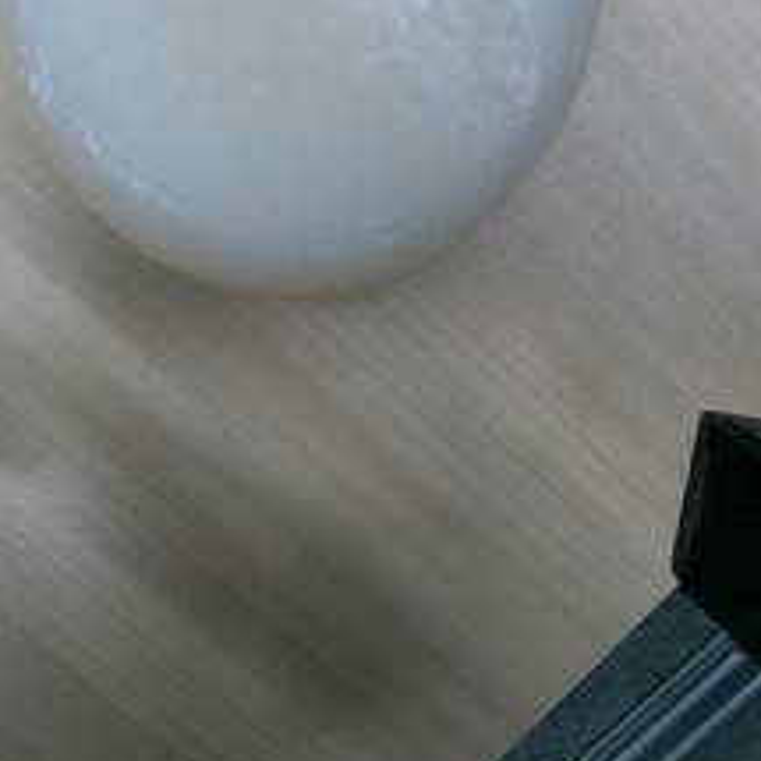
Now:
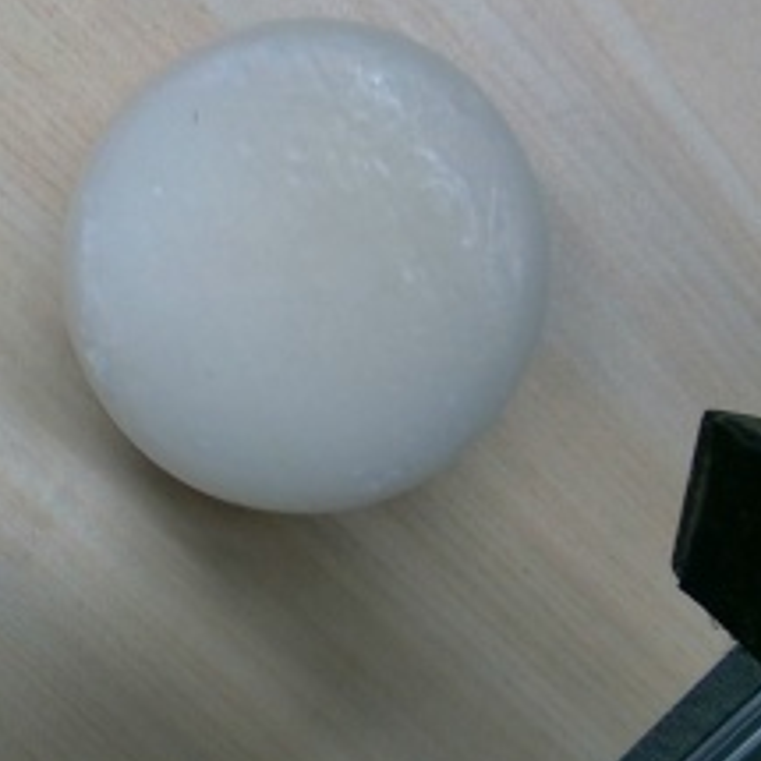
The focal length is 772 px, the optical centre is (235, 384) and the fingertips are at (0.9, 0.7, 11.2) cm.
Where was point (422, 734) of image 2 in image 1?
[439, 585]
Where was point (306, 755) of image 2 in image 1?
[311, 609]
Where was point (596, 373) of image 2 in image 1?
[639, 158]
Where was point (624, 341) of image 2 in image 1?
[674, 120]
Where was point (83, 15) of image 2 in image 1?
out of view
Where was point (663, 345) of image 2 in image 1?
[720, 123]
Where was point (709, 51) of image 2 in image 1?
out of view
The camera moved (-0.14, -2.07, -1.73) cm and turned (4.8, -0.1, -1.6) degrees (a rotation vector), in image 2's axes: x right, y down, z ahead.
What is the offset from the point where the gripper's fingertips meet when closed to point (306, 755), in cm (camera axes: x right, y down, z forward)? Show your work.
In image 1: (311, 609)
Lens distortion: small
With the camera's turn undone = (311, 609) rotated by (-4.8, 0.1, 1.6) degrees = (307, 683)
Shift in y = 683 − 755 = -72 px
Pixels from centre = 683 − 384 = 299 px
Depth = (focal length × move down − pixels from centre × move ahead) ÷ shift = (772 × (-2.07) − 299 × (-1.73)) ÷ (-72) = (-1598.04 − (-517.27)) ÷ (-72) = -1080.77 ÷ (-72) = 15.0 cm
Right of the camera = (x − centre x) × depth ÷ focal length = (306 − 235) × 15.0 ÷ 772 = 1.4 cm
Down from the camera = (y − centre y) × depth ÷ focal length = (755 − 384) × 15.0 ÷ 772 = 7.2 cm
From the fingertips = (right, down, depth) − fingertips = (1.4, 7.2, 15.0) − (0.9, 0.7, 11.2) = (0.5, 6.5, 3.8) cm
If I closed now, would that point be between the fingertips? no
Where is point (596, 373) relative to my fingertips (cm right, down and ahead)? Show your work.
In image 1: (639, 158)
Lens distortion: small
With the camera's turn undone = (639, 158) rotated by (-4.8, 0.1, 1.6) degrees = (638, 238)
Shift in y = 238 − 373 = -135 px
Pixels from centre = 238 − 384 = -146 px
Depth = (focal length × move down − pixels from centre × move ahead) ÷ shift = (772 × (-2.07) − (-146) × (-1.73)) ÷ (-135) = (-1598.04 − 252.58) ÷ (-135) = -1850.62 ÷ (-135) = 13.7 cm
Right of the camera = (x − centre x) × depth ÷ focal length = (596 − 235) × 13.7 ÷ 772 = 6.4 cm
Down from the camera = (y − centre y) × depth ÷ focal length = (373 − 384) × 13.7 ÷ 772 = -0.2 cm
From the fingertips = (right, down, depth) − fingertips = (6.4, -0.2, 13.7) − (0.9, 0.7, 11.2) = (5.5, -0.9, 2.5) cm
If I closed now, would that point be between the fingertips? no
